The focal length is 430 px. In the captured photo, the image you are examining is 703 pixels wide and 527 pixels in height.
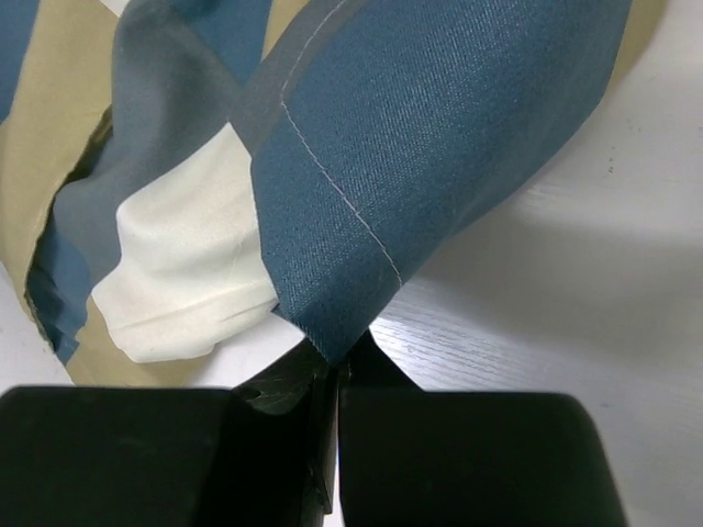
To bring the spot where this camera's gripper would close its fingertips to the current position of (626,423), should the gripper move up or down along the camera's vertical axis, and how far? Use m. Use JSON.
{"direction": "down", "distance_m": 0.036}

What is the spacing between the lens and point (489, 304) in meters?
0.16

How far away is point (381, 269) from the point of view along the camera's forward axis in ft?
0.33

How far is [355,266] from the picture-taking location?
0.10 meters

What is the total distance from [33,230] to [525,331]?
0.884 feet

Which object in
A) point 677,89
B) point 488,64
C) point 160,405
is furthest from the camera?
point 677,89

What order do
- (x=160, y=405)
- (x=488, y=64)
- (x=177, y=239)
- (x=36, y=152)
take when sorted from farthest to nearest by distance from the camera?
(x=36, y=152) > (x=177, y=239) > (x=488, y=64) > (x=160, y=405)

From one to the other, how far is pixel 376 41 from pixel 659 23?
88 millimetres

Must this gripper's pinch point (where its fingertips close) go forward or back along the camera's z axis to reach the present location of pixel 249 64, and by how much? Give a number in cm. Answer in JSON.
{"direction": "forward", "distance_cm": 3.3}

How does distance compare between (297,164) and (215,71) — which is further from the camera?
(215,71)

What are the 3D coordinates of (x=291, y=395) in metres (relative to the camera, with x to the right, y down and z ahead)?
(-0.012, 0.023, 0.076)

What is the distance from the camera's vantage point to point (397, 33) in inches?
3.67

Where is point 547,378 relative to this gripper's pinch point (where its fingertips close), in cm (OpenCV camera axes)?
(7.4, 2.3, 0.8)

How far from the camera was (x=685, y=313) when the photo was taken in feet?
0.44

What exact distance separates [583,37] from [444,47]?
3.2 cm

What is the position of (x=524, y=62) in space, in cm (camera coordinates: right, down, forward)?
(3.4, -4.1, 8.8)

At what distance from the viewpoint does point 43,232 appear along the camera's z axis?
0.815ft

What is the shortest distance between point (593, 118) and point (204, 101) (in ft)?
0.50

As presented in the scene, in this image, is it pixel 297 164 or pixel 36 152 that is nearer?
pixel 297 164

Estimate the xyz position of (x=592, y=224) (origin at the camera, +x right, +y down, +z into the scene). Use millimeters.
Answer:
(76, -12, 140)

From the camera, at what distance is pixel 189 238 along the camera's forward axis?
17.1 centimetres

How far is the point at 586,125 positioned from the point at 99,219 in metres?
0.22

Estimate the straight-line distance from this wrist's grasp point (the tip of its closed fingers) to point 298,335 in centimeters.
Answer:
6.2

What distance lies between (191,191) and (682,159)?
168mm

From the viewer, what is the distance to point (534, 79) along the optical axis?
0.298 feet

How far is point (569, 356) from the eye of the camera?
152mm

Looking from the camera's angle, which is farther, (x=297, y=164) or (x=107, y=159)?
(x=107, y=159)
